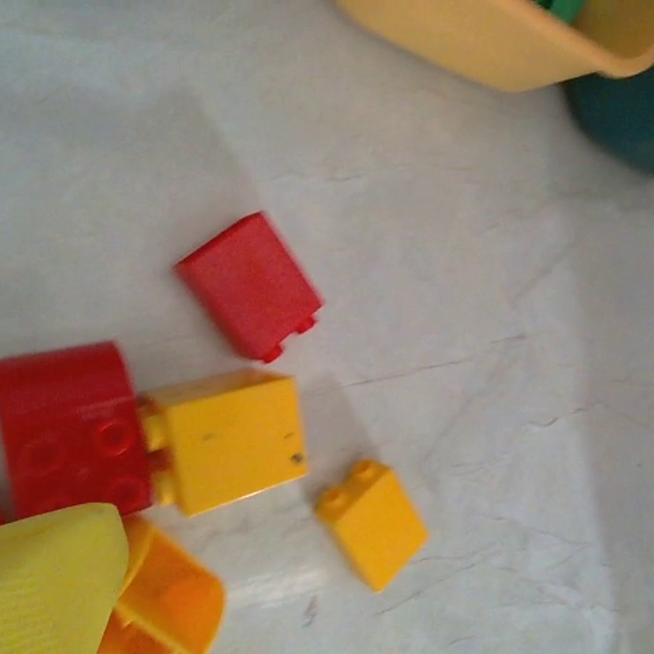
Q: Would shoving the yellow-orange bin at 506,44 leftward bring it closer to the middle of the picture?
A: yes
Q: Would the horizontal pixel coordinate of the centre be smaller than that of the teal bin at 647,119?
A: yes
